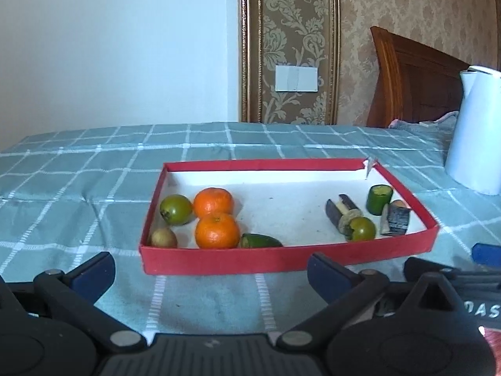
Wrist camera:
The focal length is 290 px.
- Could you tell me the width of the green fruit @ (175, 208)?
- 0.037 meters
- Which of the red tray and the green fruit @ (175, 208) is at the greater distance from the camera?
- the green fruit
- How far off is the small brown fruit @ (164, 238) from whoever took this picture?
- 0.261 meters
- Estimate, in the real 3D scene, the distance from the red tray @ (259, 263) to the small brown fruit @ (164, 238).
- 0.088 meters
